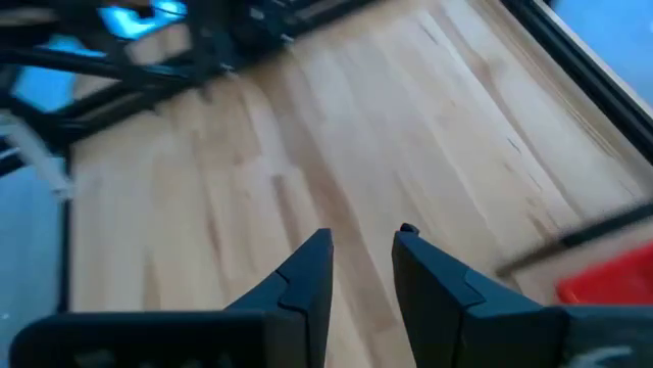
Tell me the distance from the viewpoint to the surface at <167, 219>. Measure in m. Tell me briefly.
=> Roughly 0.465 m.
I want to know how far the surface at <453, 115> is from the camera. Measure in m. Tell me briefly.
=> Around 0.427 m.
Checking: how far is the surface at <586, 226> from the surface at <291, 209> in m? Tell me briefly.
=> Around 0.321 m, point to point.
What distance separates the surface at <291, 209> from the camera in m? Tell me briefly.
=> The surface at <291, 209> sits about 0.427 m away.
